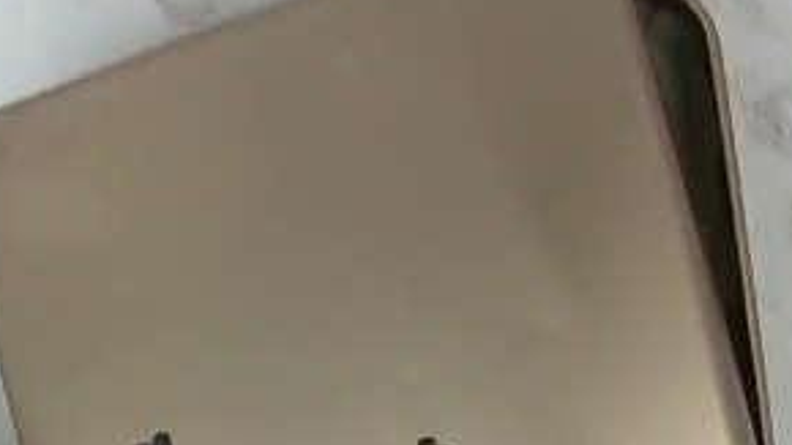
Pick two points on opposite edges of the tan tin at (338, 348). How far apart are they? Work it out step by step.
True size ≈ 19.4 cm
Edges: (15, 412), (749, 267)
Size in pixels = √((749 - 15)² + (412 - 267)²) = 748 px
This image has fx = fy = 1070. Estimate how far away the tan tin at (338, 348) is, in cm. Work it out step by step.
Depth = focal length · true size / size in pixels = 1070 · 19.4 / 748 = 27.8 cm
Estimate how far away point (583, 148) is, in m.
0.244
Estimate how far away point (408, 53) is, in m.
0.254
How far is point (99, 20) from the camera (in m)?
0.349
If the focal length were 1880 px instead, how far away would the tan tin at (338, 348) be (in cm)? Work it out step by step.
Depth = focal length · true size / size in pixels = 1880 · 19.4 / 748 = 48.8 cm
